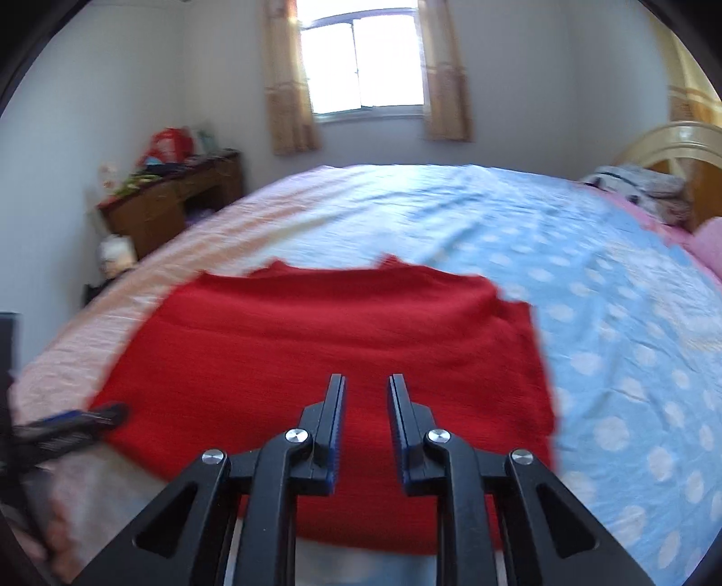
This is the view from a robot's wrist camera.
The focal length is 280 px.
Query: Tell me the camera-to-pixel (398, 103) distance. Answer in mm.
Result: It's roughly 1663 millimetres from the lens.
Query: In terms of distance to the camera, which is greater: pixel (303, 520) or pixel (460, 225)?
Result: Farther: pixel (460, 225)
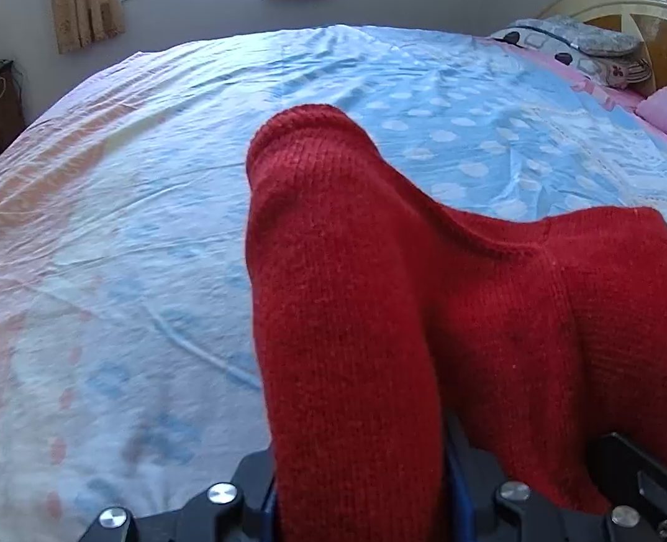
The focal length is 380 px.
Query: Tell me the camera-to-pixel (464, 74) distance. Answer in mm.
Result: It's roughly 668 millimetres from the lens.
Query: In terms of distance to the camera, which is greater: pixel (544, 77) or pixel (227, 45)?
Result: Farther: pixel (227, 45)
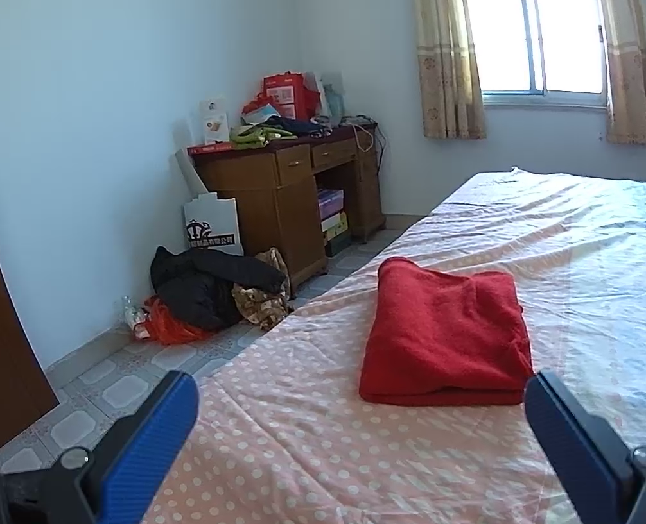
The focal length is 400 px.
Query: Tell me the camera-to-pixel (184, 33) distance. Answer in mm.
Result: It's roughly 1856 millimetres from the lens.
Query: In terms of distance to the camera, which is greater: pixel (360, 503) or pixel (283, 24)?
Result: Farther: pixel (283, 24)
